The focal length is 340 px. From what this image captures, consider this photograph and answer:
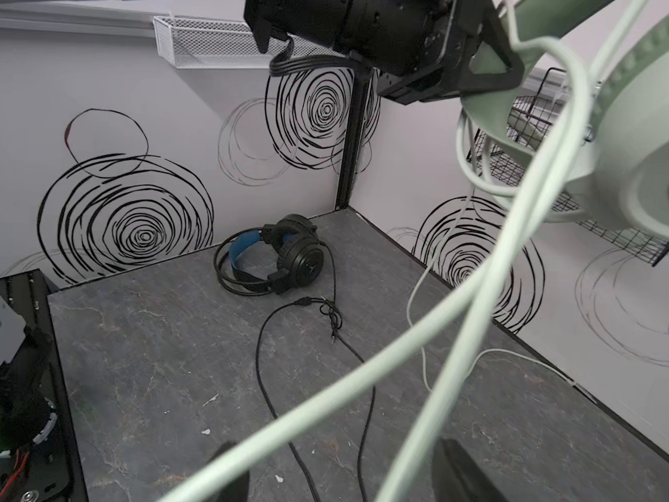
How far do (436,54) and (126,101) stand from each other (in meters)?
0.574

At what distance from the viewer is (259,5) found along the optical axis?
207 mm

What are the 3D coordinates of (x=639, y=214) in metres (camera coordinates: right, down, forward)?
(0.141, -0.015, 0.154)

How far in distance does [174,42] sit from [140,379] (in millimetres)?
485

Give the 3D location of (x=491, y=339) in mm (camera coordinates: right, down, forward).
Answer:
(318, 168, 665)

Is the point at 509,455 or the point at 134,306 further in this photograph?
the point at 134,306

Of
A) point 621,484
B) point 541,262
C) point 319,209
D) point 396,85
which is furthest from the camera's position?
point 319,209

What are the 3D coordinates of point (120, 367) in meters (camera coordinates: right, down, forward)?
(-0.324, 0.166, 0.504)

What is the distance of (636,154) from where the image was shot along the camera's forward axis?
0.131 metres

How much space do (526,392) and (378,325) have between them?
281 mm

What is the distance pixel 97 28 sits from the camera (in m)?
0.497

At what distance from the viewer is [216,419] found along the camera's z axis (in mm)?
464

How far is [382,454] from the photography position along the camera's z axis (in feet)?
1.512

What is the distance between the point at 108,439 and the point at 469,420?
20.36 inches

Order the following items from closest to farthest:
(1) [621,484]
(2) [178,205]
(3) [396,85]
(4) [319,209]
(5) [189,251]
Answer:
(3) [396,85]
(1) [621,484]
(2) [178,205]
(5) [189,251]
(4) [319,209]

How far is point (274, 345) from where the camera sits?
57.6cm

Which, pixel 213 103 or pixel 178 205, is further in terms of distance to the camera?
pixel 178 205

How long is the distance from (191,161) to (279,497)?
1.947ft

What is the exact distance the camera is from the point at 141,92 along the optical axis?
0.592 metres

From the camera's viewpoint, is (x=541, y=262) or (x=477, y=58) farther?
(x=541, y=262)

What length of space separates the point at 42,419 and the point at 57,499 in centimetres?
8.8

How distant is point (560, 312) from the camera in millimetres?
643

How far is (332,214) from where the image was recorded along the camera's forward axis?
3.102 feet
